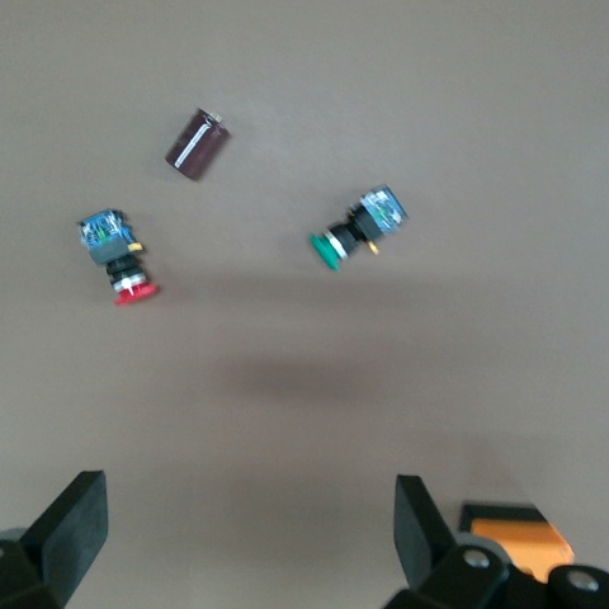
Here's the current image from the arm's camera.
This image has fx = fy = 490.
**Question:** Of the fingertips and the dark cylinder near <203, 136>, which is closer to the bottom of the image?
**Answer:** the fingertips

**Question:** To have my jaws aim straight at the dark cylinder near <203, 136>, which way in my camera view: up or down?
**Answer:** up

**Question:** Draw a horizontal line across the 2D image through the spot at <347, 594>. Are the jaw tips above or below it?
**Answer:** above

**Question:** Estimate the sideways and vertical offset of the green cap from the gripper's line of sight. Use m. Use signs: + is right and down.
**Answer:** (0.043, -0.082)

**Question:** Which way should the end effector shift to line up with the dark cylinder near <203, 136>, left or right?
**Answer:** left

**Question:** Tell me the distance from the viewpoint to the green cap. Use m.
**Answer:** 0.417

